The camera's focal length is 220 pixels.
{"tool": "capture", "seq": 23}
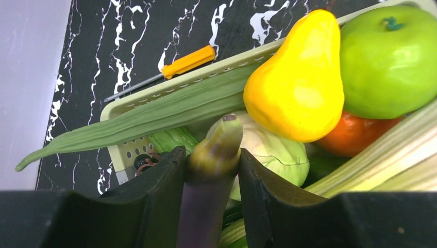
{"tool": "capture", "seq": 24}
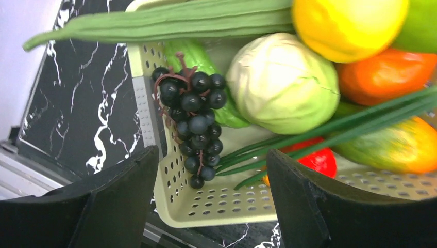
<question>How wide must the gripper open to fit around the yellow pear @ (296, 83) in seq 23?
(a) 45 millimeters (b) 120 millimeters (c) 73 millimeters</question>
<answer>(c)</answer>
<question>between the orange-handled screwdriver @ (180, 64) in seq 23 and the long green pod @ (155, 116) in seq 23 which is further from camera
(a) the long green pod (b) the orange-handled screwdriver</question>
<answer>(b)</answer>
